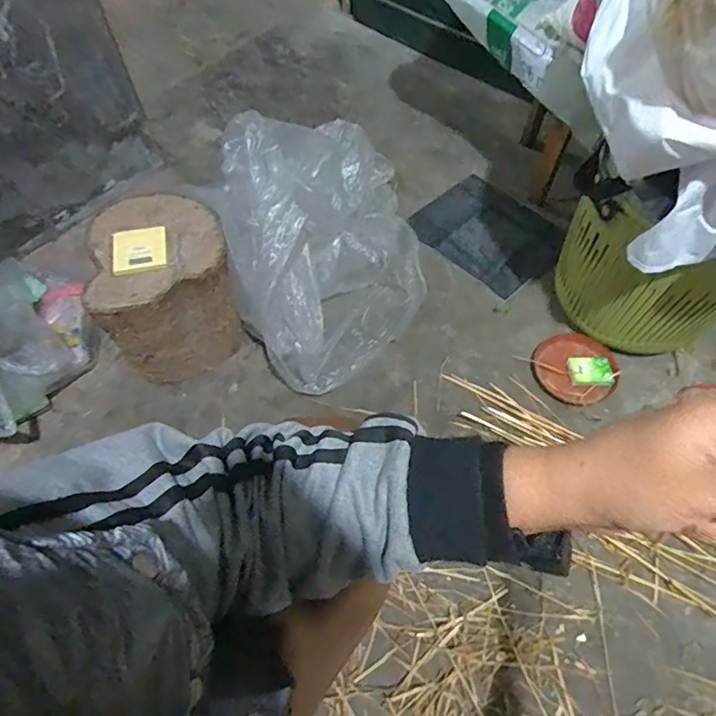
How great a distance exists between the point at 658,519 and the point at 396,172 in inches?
45.71

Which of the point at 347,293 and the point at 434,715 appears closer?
the point at 434,715

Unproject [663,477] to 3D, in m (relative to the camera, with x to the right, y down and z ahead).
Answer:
(0.144, 0.056, 0.238)

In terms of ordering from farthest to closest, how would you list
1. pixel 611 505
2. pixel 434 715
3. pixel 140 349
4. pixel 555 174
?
pixel 555 174
pixel 140 349
pixel 434 715
pixel 611 505

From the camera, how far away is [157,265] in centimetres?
74.7

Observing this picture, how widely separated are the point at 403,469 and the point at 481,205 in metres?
1.044

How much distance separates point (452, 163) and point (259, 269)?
712 millimetres

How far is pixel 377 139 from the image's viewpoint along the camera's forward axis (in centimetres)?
133.0

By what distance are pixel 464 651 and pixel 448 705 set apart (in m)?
0.069

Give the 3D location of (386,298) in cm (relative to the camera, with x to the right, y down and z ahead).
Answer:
(5.8, -12.0, 102.0)

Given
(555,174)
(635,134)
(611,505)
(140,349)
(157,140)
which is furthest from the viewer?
(157,140)

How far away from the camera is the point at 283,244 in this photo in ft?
2.556

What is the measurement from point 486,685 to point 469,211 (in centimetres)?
94.0

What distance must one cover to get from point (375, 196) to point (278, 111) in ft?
1.157

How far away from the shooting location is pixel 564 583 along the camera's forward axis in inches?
30.08

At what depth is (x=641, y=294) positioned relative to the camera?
31.95 inches

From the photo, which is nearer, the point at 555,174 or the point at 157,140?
the point at 555,174

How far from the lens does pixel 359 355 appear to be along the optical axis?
3.198 feet

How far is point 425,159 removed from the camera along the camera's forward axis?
4.241 ft

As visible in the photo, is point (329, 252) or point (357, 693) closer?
point (357, 693)

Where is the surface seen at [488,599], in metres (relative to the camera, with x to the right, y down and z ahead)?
(0.194, 0.360, 0.751)

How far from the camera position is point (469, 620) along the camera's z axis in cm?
73.5

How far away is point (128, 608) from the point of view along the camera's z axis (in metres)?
0.172
